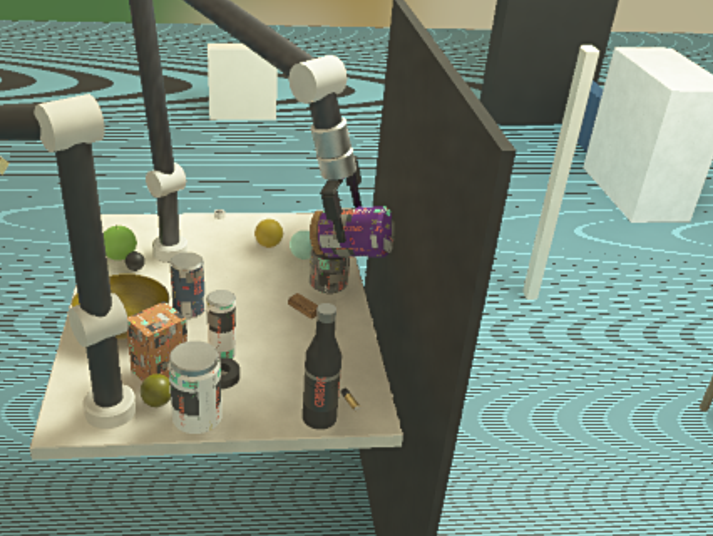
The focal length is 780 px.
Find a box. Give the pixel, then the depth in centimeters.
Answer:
(154, 339), 130.9 centimeters

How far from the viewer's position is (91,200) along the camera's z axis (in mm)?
1070

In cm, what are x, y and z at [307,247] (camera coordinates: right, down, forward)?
(-11.0, -4.6, 171.9)

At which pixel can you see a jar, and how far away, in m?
[328, 272], 1.617 m

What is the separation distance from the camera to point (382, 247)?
1.249 meters

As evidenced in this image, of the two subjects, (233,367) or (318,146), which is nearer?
(318,146)

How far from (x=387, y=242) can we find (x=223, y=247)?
0.621 meters

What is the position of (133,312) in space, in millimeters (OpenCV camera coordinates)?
(-449, 89, 1537)

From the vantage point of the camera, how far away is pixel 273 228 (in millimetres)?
1753

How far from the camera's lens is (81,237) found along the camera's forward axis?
1.089m

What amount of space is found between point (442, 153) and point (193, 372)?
55.0 cm

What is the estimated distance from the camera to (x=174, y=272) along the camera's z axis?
4.861 feet

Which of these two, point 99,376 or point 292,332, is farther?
point 292,332

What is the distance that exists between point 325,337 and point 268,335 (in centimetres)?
31.8

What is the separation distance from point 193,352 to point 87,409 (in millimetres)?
207

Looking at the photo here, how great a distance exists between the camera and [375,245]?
1.243 m

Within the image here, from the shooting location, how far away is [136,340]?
133.0 centimetres

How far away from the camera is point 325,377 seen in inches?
49.18
